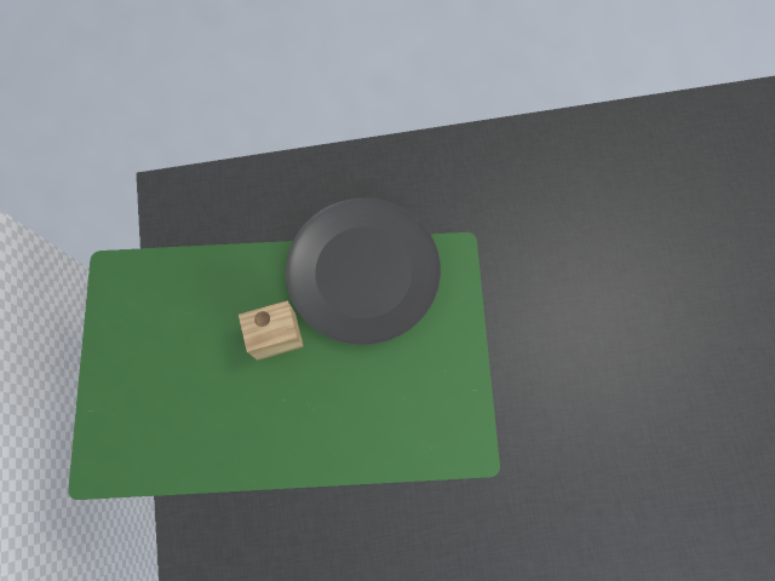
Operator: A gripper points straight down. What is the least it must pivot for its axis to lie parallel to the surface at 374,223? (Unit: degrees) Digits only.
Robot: 77
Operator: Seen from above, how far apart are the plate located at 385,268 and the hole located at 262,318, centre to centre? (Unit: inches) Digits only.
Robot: 7.3
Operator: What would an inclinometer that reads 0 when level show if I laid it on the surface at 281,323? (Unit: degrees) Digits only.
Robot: 0
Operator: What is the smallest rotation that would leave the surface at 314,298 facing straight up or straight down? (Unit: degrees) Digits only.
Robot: 15
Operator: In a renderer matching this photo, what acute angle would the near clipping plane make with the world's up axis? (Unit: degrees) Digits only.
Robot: 73
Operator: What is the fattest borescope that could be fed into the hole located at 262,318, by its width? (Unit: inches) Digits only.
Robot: 1.0
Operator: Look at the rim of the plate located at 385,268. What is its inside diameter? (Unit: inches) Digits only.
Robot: 10.3
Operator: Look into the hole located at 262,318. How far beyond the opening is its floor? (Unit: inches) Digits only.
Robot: 0.9
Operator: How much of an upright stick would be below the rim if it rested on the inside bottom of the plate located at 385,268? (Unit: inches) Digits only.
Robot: 0.7
